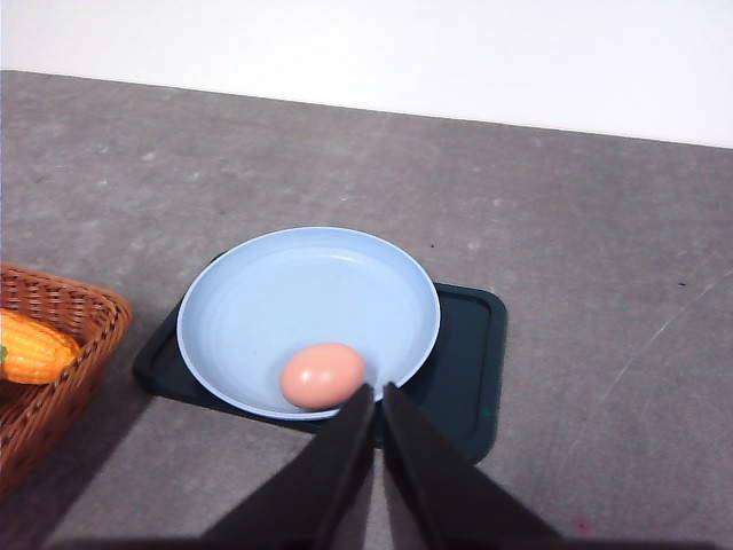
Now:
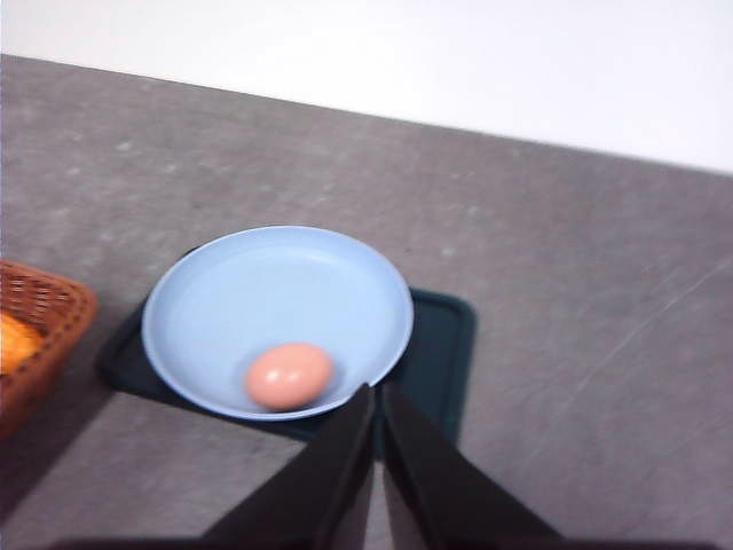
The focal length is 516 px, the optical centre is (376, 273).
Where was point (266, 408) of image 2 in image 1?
[301, 408]
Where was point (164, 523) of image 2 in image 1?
[207, 524]
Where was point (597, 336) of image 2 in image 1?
[632, 324]
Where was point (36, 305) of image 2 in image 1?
[73, 315]
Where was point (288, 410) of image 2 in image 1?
[322, 409]
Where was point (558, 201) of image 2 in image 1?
[584, 188]
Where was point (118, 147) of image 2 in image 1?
[143, 157]
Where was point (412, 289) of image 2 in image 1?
[439, 285]
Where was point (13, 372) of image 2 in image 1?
[55, 382]
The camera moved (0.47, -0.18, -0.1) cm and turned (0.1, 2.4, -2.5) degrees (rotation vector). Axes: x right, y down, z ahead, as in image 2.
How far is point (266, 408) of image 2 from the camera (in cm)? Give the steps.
Match in image 1: (301, 408)
Lens distortion: small
Corrected for the turn = (301, 408) rotated by (-0.1, -2.4, 2.5) degrees = (273, 406)
Disparity in x = 273 - 266 = 7 px, too small to triangulate
Depth by eye: about 34.9 cm
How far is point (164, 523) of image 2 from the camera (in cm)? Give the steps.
Match in image 1: (207, 524)
Lens distortion: small
Corrected for the turn = (207, 524) rotated by (-0.1, -2.4, 2.5) degrees = (172, 521)
Disparity in x = 172 - 164 = 8 px, too small to triangulate
Depth by eye: about 30.6 cm
